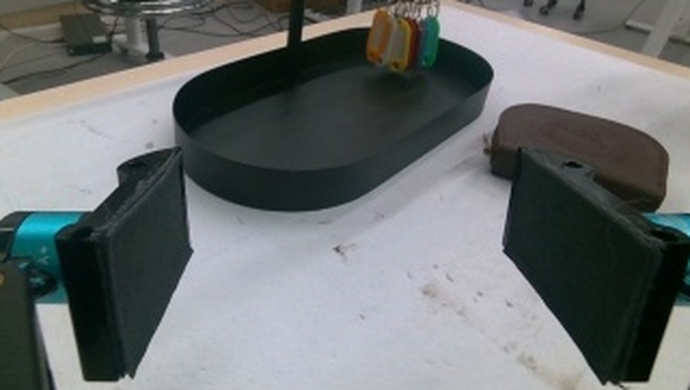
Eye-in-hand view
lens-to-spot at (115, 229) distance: 7.0 centimetres
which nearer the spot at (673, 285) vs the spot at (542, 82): the spot at (673, 285)
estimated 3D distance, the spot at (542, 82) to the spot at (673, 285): 44.6 centimetres
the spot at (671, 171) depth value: 36.6 centimetres
